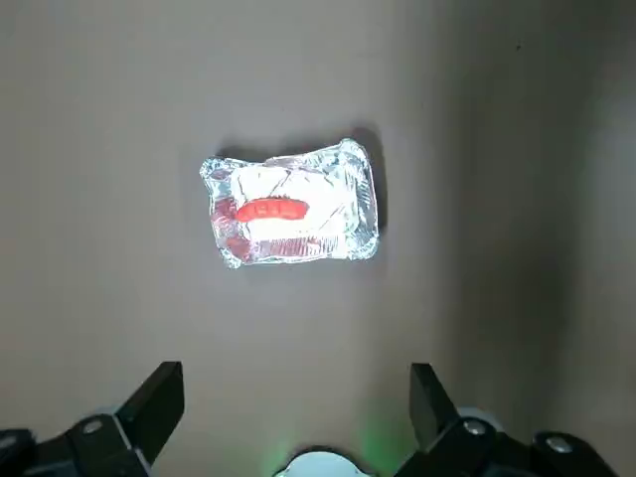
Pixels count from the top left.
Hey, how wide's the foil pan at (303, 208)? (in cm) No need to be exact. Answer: 14
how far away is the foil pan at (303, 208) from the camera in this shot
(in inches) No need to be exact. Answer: 21
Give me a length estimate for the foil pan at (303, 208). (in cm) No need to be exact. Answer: 22
